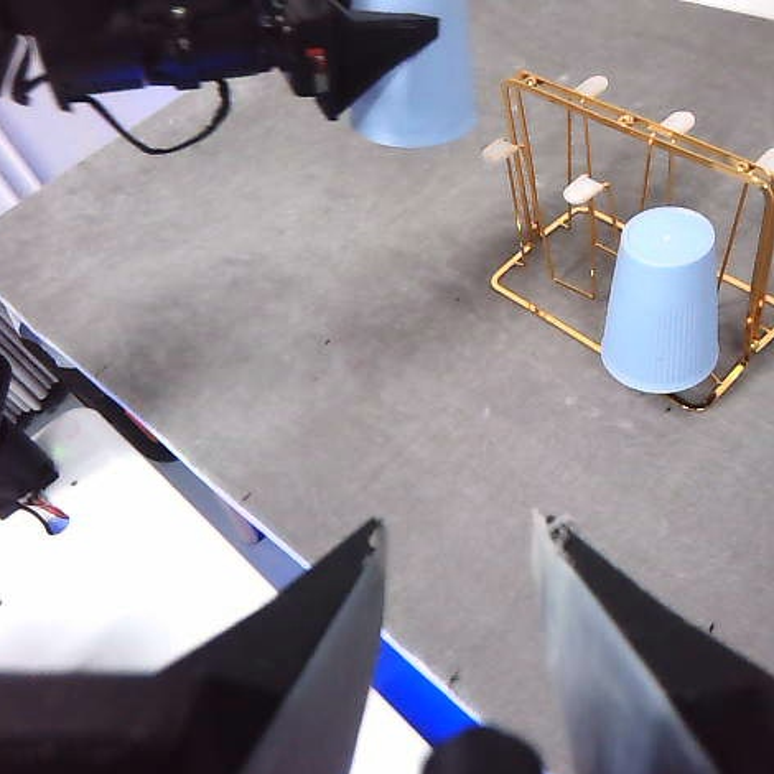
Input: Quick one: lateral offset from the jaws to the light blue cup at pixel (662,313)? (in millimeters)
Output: Something like 118 mm to the right.
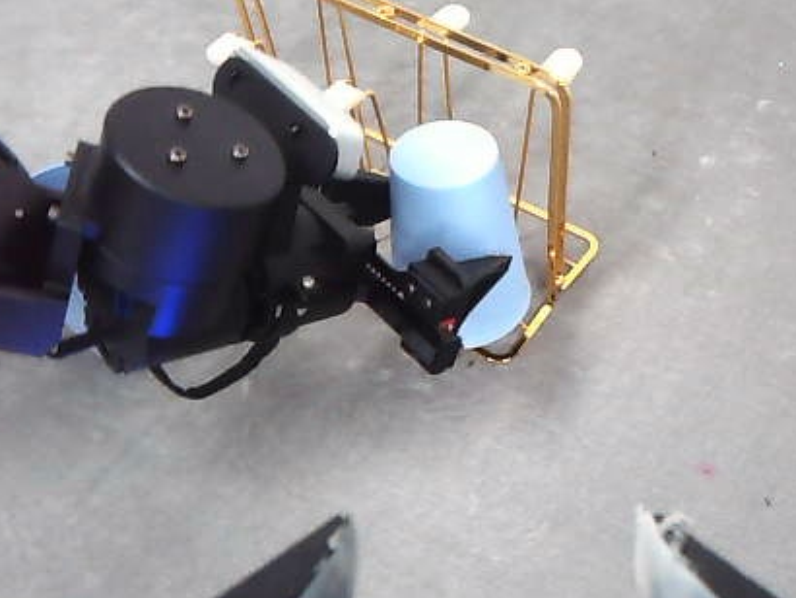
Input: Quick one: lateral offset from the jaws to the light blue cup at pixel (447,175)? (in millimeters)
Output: Something like 32 mm to the left.
